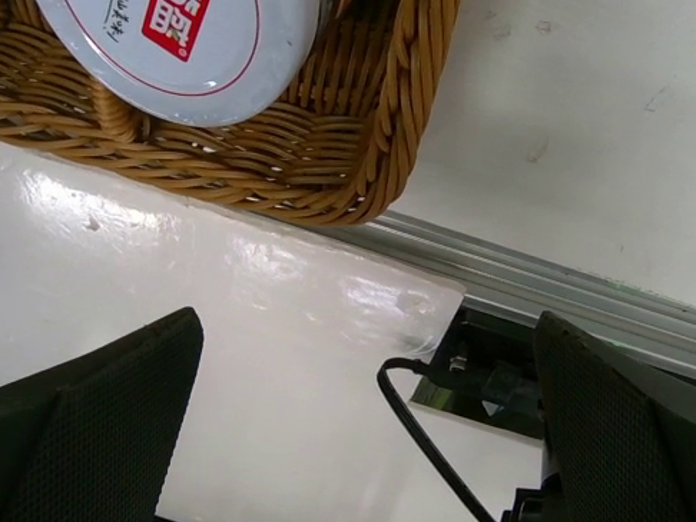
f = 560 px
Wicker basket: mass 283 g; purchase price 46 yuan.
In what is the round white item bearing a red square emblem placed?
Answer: In the wicker basket.
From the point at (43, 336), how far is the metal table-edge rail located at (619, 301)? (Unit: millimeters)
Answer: approximately 427 mm
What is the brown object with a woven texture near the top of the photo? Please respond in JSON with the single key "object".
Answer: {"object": "wicker basket"}
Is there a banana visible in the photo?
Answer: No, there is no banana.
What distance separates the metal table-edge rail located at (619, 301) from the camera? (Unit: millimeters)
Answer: approximately 275 mm
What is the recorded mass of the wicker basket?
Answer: 283 g
